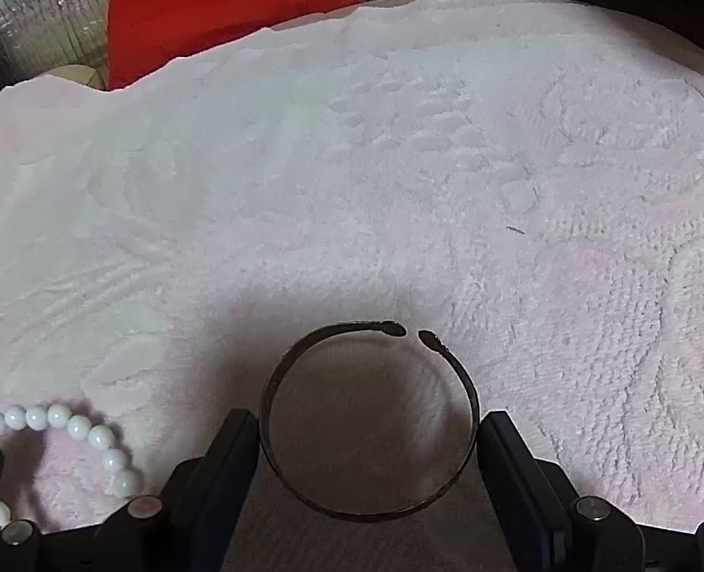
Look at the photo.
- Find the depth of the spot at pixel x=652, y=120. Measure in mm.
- 209 mm
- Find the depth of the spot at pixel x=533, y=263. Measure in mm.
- 168 mm
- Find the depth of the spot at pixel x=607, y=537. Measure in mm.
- 65 mm
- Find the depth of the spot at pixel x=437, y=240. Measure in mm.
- 186 mm
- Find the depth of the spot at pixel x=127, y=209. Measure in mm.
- 260 mm
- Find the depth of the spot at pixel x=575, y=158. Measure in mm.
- 200 mm
